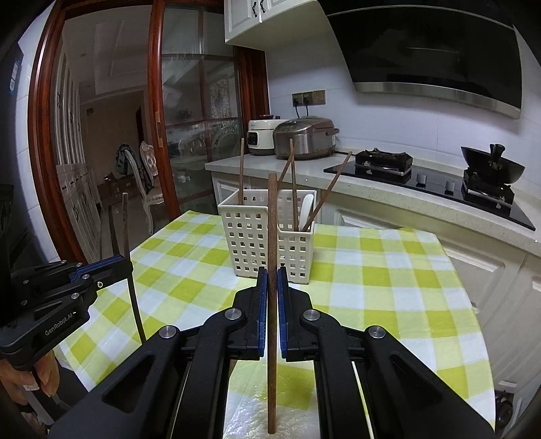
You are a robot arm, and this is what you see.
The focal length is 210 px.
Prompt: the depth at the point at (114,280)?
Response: about 5.3 in

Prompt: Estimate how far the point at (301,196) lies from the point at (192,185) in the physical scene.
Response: about 45.9 in

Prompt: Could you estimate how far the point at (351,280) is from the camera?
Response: about 14.0 in

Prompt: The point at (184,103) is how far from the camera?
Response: about 43.5 in

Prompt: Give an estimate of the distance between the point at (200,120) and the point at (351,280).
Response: about 53.1 in

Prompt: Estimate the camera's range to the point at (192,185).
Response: about 53.0 in

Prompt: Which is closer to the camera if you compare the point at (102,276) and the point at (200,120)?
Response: the point at (102,276)

